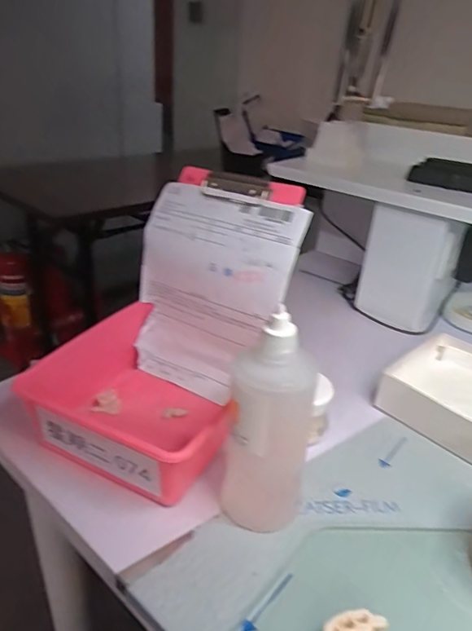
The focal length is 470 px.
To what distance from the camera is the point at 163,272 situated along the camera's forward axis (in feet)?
1.566

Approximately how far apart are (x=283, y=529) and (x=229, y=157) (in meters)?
1.911

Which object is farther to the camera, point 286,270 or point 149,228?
point 149,228

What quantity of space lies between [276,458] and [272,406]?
0.042 metres

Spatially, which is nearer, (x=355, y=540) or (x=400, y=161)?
(x=355, y=540)

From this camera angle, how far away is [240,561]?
30.9cm

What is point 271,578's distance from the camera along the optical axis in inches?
11.76

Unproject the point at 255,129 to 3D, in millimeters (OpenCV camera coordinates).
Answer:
(93, -870, 2207)

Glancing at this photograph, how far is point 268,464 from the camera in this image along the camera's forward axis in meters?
0.302

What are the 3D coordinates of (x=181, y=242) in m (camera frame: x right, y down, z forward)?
(-0.053, -0.070, 0.454)

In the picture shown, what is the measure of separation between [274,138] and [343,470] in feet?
6.937

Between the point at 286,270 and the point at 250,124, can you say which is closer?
the point at 286,270

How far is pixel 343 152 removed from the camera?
686 mm

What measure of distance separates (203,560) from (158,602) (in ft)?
0.124

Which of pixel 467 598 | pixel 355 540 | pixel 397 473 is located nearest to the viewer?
pixel 467 598

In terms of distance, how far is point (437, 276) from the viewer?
1.877 feet

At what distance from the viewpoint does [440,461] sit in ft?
1.308

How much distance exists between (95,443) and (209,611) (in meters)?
0.137

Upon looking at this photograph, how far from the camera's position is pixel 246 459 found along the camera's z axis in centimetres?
30.8

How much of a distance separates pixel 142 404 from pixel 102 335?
7.6cm

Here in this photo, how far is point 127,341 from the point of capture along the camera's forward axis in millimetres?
481

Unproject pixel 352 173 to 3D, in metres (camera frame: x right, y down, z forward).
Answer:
(0.172, -0.209, 0.695)

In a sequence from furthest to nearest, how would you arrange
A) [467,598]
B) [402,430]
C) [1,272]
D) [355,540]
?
[1,272], [402,430], [355,540], [467,598]
